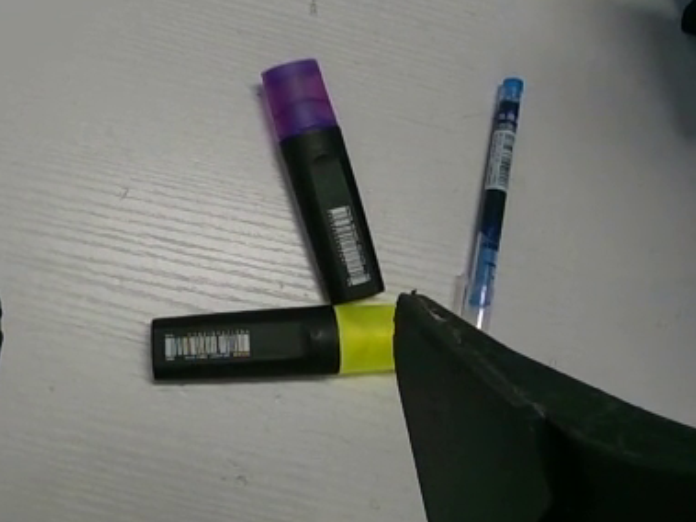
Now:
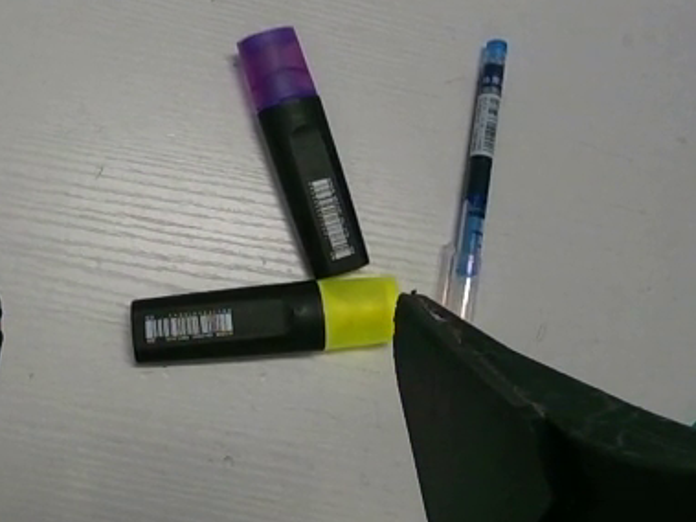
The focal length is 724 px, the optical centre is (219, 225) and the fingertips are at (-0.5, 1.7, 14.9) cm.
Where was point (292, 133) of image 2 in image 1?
[313, 162]
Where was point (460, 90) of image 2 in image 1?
[476, 126]
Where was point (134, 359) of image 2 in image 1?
[153, 376]
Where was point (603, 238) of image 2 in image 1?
[614, 273]
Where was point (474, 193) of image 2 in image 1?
[488, 226]
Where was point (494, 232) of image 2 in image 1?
[508, 264]
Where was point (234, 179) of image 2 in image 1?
[254, 204]
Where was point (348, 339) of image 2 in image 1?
[362, 363]
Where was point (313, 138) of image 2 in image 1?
[332, 167]
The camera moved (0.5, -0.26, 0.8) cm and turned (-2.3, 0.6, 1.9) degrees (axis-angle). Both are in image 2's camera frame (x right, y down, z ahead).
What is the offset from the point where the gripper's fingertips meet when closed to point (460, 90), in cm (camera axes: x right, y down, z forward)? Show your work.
In image 1: (476, 126)
Lens distortion: small
Corrected for the turn = (476, 126) rotated by (2.3, -0.6, -1.9) degrees = (465, 88)
Disparity in x = 465 - 460 = 5 px, too small to triangulate
Depth by eye ≈ 32.2 cm
Right of the camera = (x - centre x) * depth / focal length = (460 - 219) * 32.2 / 724 = 10.7 cm
Down from the camera = (y - centre y) * depth / focal length = (90 - 225) * 32.2 / 724 = -6.0 cm
Offset = (right, down, depth) - fingertips = (10.7, -6.0, 32.2) - (-0.5, 1.7, 14.9) = (11.2, -7.7, 17.3) cm
If I closed now, would that point be between the fingertips? no
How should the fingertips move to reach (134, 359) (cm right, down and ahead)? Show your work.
In image 1: (153, 376)
Lens distortion: small
Corrected for the turn = (153, 376) rotated by (2.3, -0.6, -1.9) degrees = (150, 348)
Disparity in x = 150 - 134 = 16 px
Pixels from centre = 150 - 219 = -69 px
Depth = (focal length * move right - pixels from centre * move ahead) / disparity = (724 * 0.5 - (-69) * 0.8) / 16 = (362 - (-55.2)) / 16 = 417.2 / 16 = 26.1 cm
Right of the camera = (x - centre x) * depth / focal length = (134 - 219) * 26.1 / 724 = -3.1 cm
Down from the camera = (y - centre y) * depth / focal length = (359 - 225) * 26.1 / 724 = 4.8 cm
Offset = (right, down, depth) - fingertips = (-3.1, 4.8, 26.1) - (-0.5, 1.7, 14.9) = (-2.6, 3.1, 11.2) cm
If I closed now, would that point be between the fingertips? no
